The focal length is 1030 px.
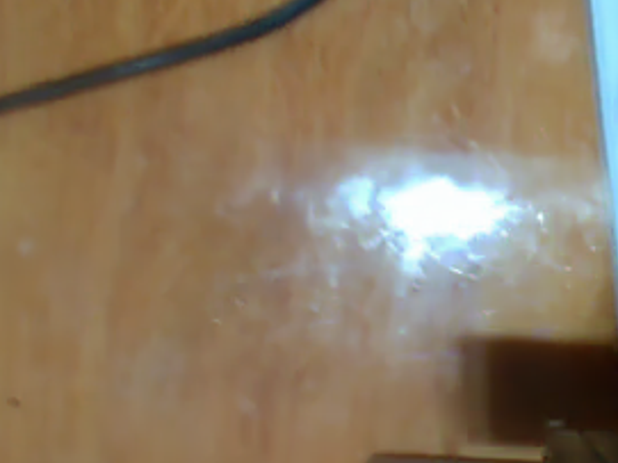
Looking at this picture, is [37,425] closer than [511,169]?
No

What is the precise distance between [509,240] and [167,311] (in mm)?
100

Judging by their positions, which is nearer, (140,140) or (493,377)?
(493,377)

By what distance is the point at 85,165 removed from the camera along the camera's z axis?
0.998 ft

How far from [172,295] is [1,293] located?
0.170 ft

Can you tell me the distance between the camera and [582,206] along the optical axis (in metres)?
0.272

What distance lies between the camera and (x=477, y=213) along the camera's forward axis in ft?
0.913

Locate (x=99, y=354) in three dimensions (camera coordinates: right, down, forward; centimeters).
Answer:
(-6.0, 3.5, 30.5)

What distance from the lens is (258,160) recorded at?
0.959ft

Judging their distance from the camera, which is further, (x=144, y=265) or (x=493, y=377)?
(x=144, y=265)

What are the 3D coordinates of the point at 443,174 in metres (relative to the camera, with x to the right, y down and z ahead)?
(0.037, -0.016, 0.280)

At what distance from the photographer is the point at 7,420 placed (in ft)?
1.026

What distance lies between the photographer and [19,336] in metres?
0.311

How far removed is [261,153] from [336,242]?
3.3 cm

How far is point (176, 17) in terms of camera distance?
297 millimetres

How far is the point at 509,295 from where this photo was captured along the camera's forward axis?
0.909 ft

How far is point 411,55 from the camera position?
0.281 m

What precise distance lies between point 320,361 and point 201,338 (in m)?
0.035

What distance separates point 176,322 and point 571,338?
111mm

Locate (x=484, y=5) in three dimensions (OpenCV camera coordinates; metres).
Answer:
(0.048, -0.061, 0.276)
